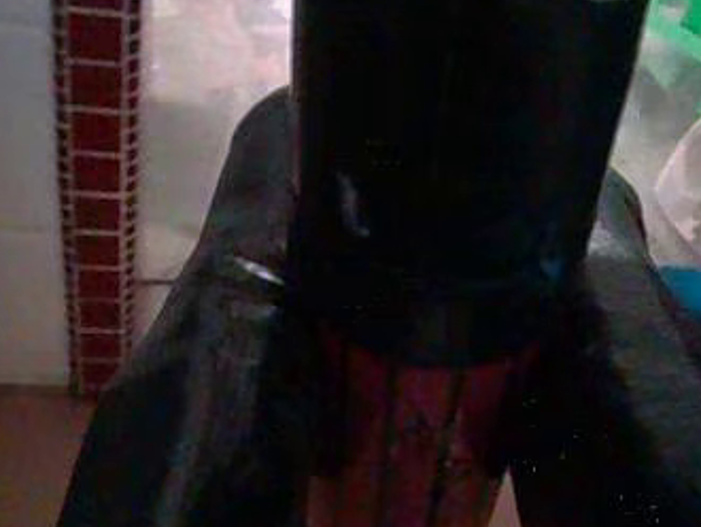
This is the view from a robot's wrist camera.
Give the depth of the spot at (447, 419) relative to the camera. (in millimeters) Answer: about 75 millimeters
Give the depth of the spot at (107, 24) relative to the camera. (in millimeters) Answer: about 692 millimeters
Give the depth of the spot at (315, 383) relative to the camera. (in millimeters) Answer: about 71 millimeters
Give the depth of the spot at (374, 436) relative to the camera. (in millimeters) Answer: about 78 millimeters
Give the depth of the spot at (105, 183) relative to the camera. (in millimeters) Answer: about 809 millimeters
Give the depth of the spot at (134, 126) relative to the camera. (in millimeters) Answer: about 774 millimeters
